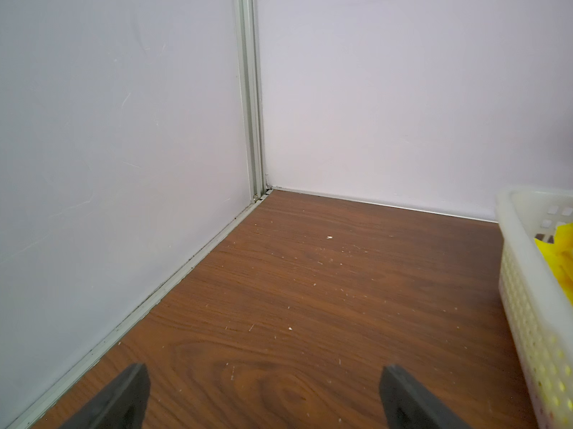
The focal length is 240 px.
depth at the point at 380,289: 12 inches.
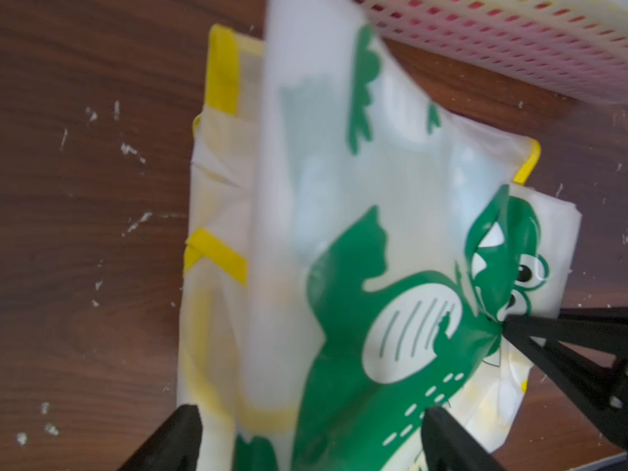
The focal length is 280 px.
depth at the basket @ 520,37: 6 inches.
